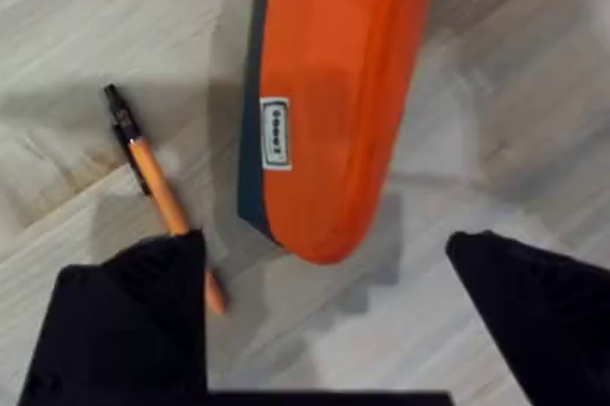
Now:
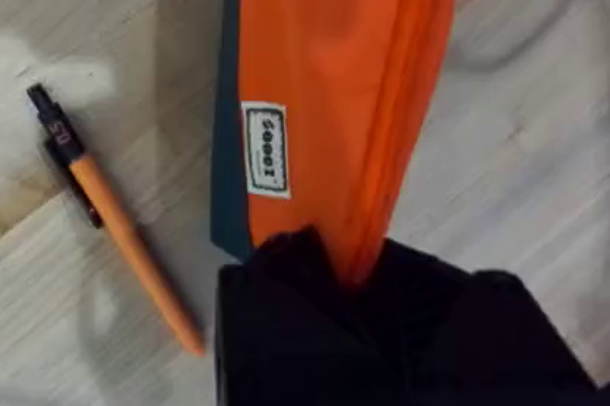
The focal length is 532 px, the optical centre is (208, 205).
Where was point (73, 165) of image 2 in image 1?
[131, 145]
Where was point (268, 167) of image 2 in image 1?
[276, 146]
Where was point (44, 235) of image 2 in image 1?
[106, 199]
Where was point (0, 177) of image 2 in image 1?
[79, 151]
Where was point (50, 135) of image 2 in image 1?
[117, 121]
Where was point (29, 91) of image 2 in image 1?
[106, 89]
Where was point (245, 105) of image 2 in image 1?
[262, 101]
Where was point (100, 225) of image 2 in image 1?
[148, 193]
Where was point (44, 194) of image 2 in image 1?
[109, 167]
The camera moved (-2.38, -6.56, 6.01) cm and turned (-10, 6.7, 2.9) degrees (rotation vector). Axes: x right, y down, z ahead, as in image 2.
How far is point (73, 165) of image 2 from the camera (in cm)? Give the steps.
In image 1: (131, 145)
Lens distortion: small
Corrected for the turn = (131, 145) rotated by (10, -6.7, -2.9) degrees = (56, 51)
Shift in y = 51 - 165 = -114 px
Pixels from centre = 51 - 205 = -154 px
Depth = (focal length · move down - pixels from centre · move ahead) / shift = (532 · (-6.56) - (-154) · 6.01) / (-114) = (-3489.92 - (-925.54)) / (-114) = -2564.38 / (-114) = 22.5 cm
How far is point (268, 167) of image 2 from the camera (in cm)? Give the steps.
In image 1: (276, 146)
Lens distortion: small
Corrected for the turn = (276, 146) rotated by (10, -6.7, -2.9) degrees = (209, 48)
Shift in y = 48 - 167 = -119 px
Pixels from centre = 48 - 205 = -157 px
Depth = (focal length · move down - pixels from centre · move ahead) / shift = (532 · (-6.56) - (-157) · 6.01) / (-119) = (-3489.92 - (-943.57)) / (-119) = -2546.35 / (-119) = 21.4 cm
